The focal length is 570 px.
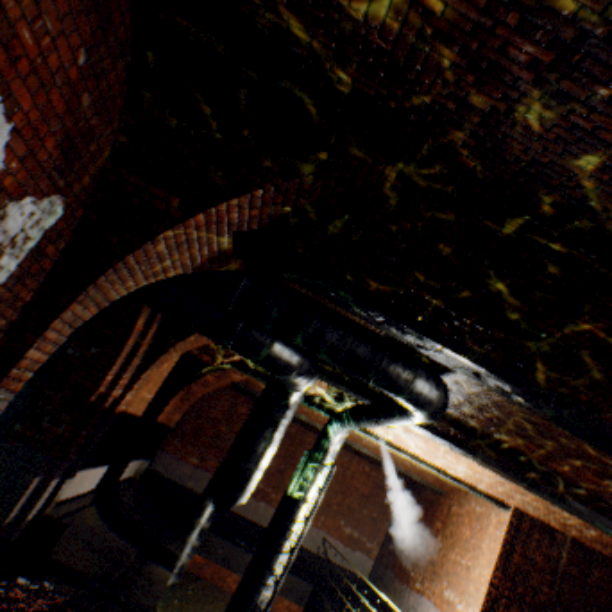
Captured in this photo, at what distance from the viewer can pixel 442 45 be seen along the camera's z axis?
8.62 feet

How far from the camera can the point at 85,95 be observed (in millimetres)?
4043

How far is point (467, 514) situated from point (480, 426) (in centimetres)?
925

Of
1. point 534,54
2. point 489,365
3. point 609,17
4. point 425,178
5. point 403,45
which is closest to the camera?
point 609,17

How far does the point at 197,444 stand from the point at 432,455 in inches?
474

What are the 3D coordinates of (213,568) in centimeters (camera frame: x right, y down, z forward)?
(-274, 848, 2159)

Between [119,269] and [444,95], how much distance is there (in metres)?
3.42

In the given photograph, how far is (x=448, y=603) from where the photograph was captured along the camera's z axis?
648 inches

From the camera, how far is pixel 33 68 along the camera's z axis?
3.40m

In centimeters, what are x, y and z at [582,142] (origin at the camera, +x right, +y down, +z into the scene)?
(146, -86, 274)

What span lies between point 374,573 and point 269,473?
548 cm

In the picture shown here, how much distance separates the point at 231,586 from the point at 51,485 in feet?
45.3

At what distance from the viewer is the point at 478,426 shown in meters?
9.70

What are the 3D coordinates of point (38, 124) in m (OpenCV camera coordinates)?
(-1.64, -1.17, 3.79)

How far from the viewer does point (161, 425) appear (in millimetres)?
19118

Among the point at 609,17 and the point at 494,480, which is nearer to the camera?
the point at 609,17

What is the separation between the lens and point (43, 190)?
435cm

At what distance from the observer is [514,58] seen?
2411 millimetres

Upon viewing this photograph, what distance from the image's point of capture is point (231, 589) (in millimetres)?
21519

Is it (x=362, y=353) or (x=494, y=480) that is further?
(x=494, y=480)

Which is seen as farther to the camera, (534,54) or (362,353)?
(362,353)

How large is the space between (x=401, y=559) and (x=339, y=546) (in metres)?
3.49

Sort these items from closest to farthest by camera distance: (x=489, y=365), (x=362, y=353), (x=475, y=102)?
1. (x=475, y=102)
2. (x=489, y=365)
3. (x=362, y=353)
